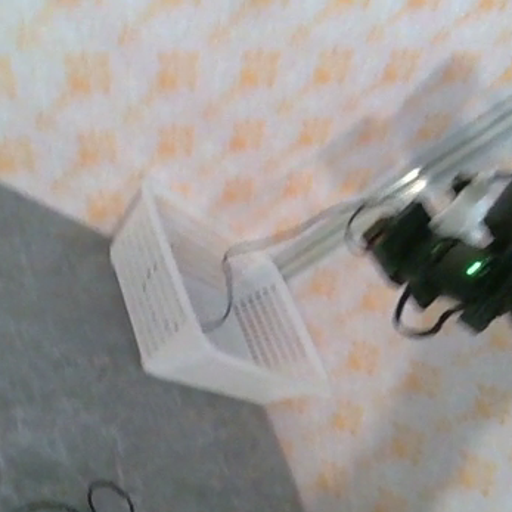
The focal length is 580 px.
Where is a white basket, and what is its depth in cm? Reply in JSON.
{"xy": [163, 303], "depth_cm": 64.6}
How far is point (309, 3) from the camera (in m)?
0.58
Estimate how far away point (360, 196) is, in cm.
88.7
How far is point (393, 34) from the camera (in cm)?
64.9
